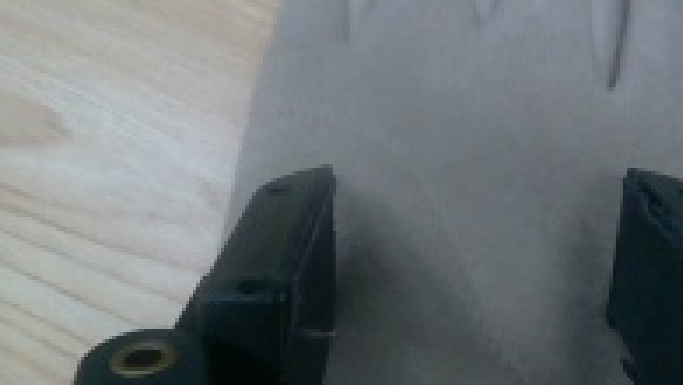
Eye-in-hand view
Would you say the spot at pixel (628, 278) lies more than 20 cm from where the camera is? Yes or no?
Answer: no
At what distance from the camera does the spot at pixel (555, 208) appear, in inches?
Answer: About 4.1 in.
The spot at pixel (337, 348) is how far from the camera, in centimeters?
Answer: About 9.7 cm.
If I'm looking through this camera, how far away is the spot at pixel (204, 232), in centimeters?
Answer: I'd say 12.8 cm.
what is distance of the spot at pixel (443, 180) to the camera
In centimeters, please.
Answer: Estimated at 10.9 cm.
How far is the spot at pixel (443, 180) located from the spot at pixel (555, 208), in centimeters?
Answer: 1.6 cm or so.
